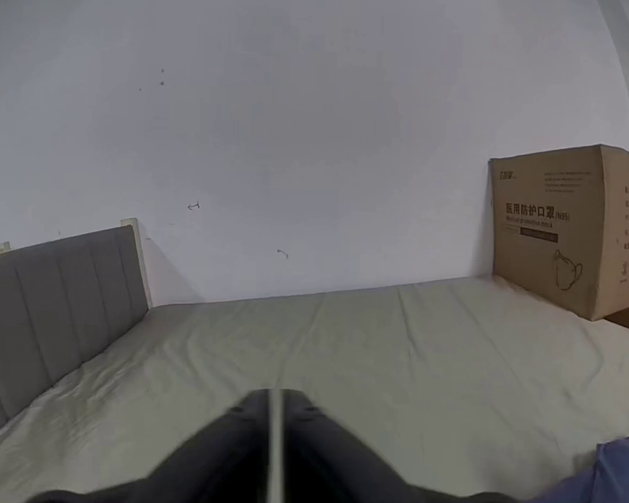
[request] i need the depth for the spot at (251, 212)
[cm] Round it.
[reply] ~115cm
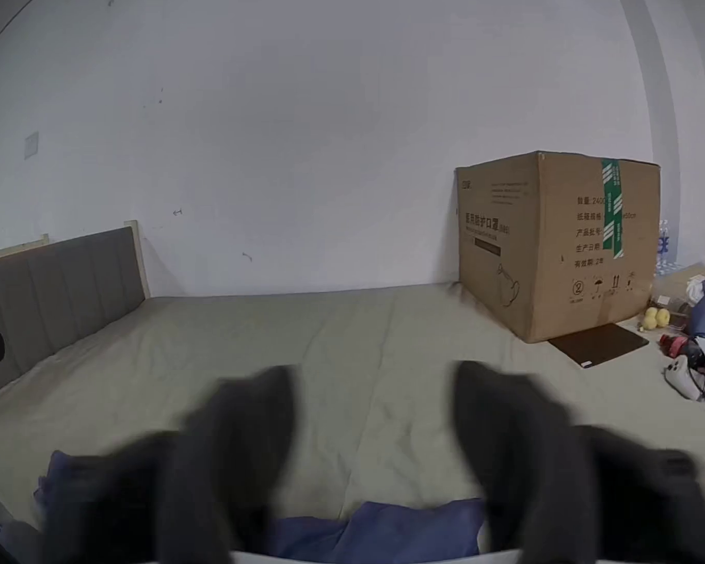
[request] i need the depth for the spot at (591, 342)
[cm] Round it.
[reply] ~60cm
